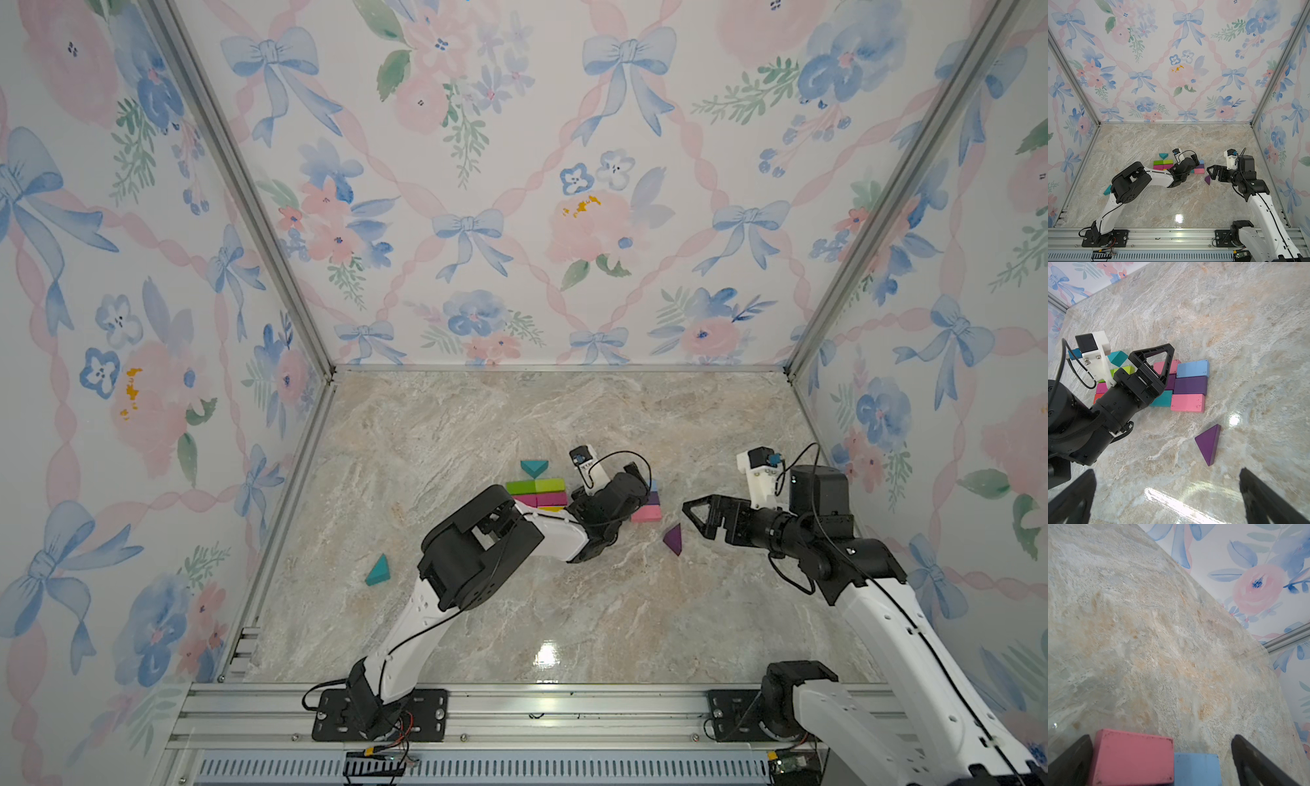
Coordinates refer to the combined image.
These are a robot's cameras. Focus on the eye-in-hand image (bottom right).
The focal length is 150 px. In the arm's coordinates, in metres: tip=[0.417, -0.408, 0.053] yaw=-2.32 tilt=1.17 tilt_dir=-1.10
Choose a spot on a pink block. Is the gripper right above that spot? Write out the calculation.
Pink block: at (1133, 757)
Spot straight below the gripper: (1143, 743)
Error right in the image ≈ -0.007 m
Error up in the image ≈ -0.008 m
Image right, in the arm's axes = (cos(yaw), sin(yaw)) = (cos(-2.32), sin(-2.32)) = (-0.681, -0.732)
Image up, in the arm's axes = (-sin(yaw), cos(yaw)) = (0.732, -0.681)
Move = error right × image right + error up × image up = -0.007 × (-0.681, -0.732) + (-0.008) × (0.732, -0.681) = (-0.001, 0.011) m
Target = tip + move = (0.417, -0.408) + (-0.001, 0.011) = (0.416, -0.397) m
Distance to move = √((-0.001)² + 0.011²) = 0.011 m
Lined up (within 0.02 m)? 0.011 < 0.02, so yes
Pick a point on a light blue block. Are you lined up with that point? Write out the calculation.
Light blue block: at (1197, 769)
Spot straight below the gripper: (1143, 743)
Error right in the image ≈ 0.055 m
Error up in the image ≈ -0.017 m
Image right, in the arm's axes = (cos(yaw), sin(yaw)) = (cos(-2.32), sin(-2.32)) = (-0.681, -0.732)
Image up, in the arm's axes = (-sin(yaw), cos(yaw)) = (0.732, -0.681)
Move = error right × image right + error up × image up = 0.055 × (-0.681, -0.732) + (-0.017) × (0.732, -0.681) = (-0.050, -0.029) m
Target = tip + move = (0.417, -0.408) + (-0.050, -0.029) = (0.367, -0.437) m
Distance to move = √((-0.050)² + (-0.029)²) = 0.058 m
Lined up (within 0.02 m)? 0.058 ≥ 0.02, so no
